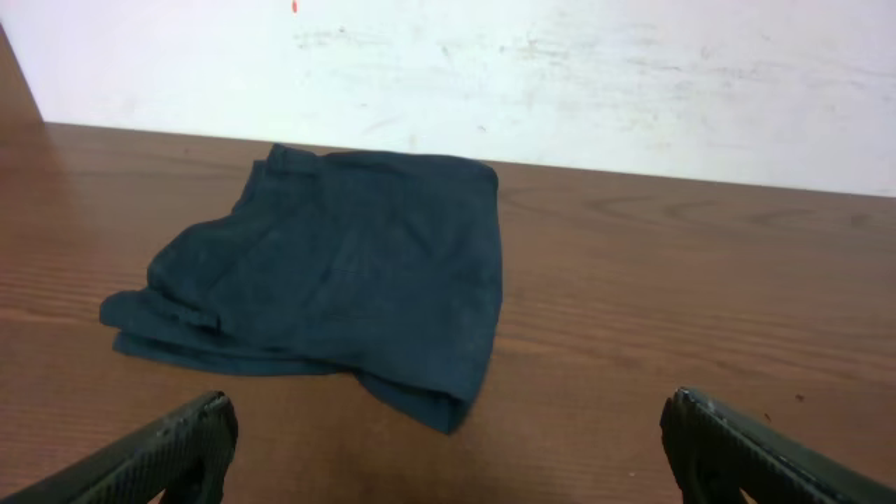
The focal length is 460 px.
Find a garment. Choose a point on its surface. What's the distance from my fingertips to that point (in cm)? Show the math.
Where the fingertips would meet: at (447, 414), depth ≈ 9.5 cm
Garment: at (338, 280), depth ≈ 33.1 cm
Ahead = object depth - fingertip depth = 33.1 - 9.5 = 23.6 cm
Right of the fingertips ≈ -8.2 cm
Down from the fingertips ≈ -1.4 cm
Straight-line distance = sqrt(ahead^2 + right^2 + down^2) = sqrt(23.6^2 + (-8.2)^2 + (-1.4)^2) = 25.0 cm
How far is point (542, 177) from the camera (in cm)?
58.0
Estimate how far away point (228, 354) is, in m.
0.281
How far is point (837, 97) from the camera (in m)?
0.558
